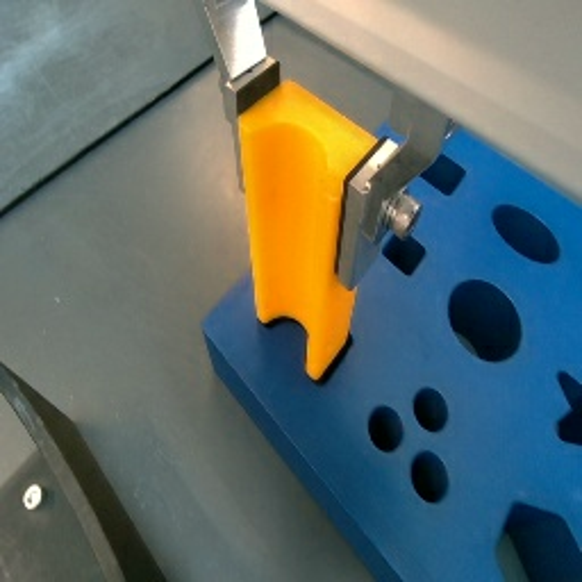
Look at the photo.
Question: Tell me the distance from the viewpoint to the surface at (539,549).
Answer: About 7.3 inches.

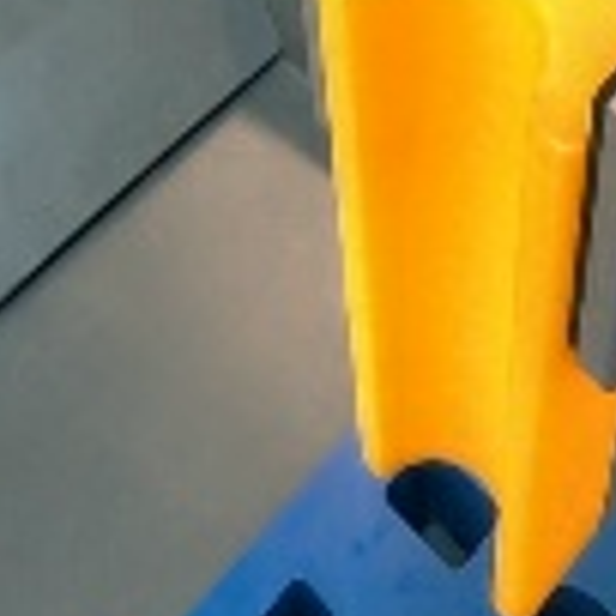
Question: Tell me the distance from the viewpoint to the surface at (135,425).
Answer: About 19.0 inches.

